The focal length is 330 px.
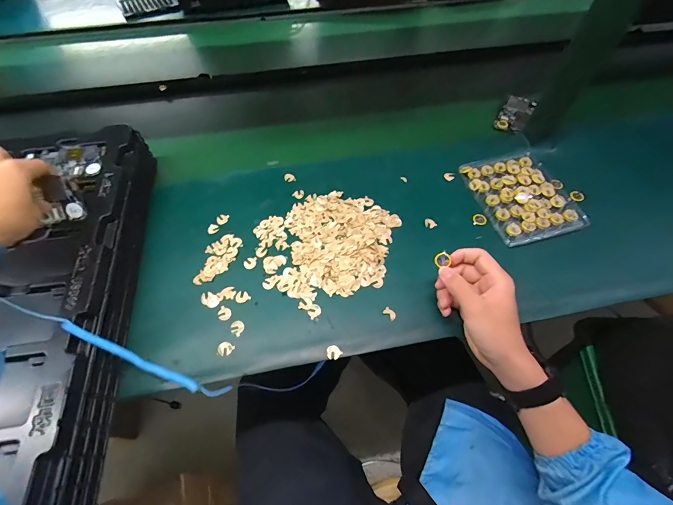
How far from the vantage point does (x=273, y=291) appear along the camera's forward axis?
47.6cm

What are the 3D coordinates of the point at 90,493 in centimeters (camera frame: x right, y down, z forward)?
(-26.0, 25.5, 35.0)

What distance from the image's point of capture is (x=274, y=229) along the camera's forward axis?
531 mm

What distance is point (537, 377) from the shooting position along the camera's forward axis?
0.380 meters

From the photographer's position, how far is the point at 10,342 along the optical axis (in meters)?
0.373

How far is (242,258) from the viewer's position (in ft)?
1.647

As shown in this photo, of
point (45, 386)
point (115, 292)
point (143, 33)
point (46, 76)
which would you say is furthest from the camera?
point (46, 76)

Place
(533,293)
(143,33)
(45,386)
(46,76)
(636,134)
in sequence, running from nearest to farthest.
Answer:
(45,386) < (533,293) < (636,134) < (143,33) < (46,76)

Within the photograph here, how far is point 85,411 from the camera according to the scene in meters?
0.354

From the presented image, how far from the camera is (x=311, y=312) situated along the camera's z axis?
457mm

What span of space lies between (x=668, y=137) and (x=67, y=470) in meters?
1.225

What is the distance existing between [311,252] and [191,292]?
18.0 centimetres

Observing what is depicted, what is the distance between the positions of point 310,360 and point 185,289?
8.17 inches

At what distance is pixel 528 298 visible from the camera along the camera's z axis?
0.497 m

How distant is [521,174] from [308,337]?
1.529ft

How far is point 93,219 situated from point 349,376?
0.844 meters

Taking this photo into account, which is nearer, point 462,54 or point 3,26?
point 462,54

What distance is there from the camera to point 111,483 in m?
0.941

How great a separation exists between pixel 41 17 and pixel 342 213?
137.4 cm

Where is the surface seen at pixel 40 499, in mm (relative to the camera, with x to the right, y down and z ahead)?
(-264, 220, 296)

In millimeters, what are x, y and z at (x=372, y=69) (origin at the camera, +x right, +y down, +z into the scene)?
(76, -390, 708)

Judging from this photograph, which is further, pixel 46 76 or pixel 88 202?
pixel 46 76
